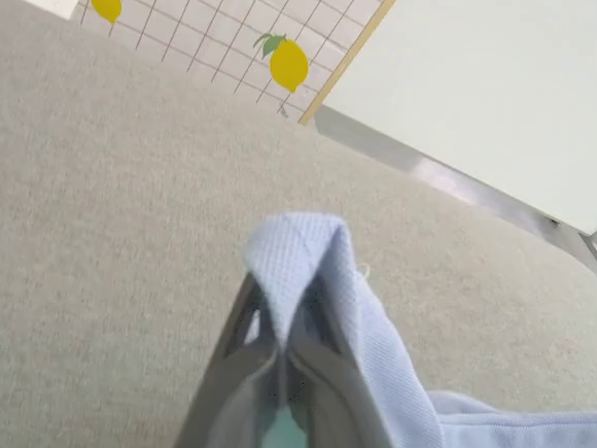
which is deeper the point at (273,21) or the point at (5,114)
the point at (273,21)

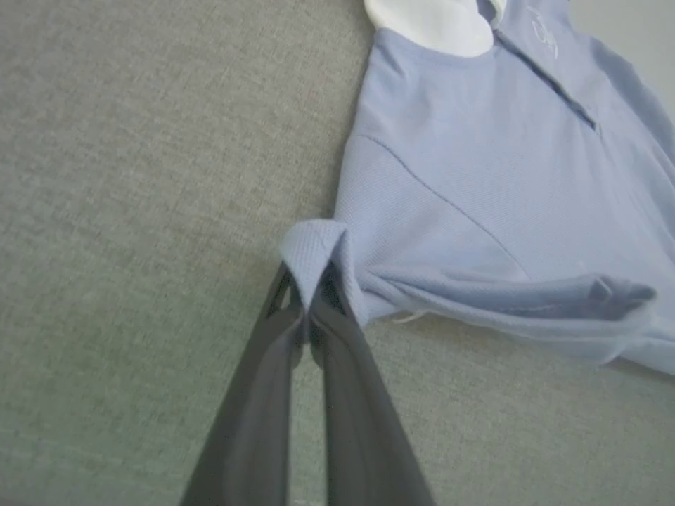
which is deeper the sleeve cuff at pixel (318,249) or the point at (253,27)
the point at (253,27)

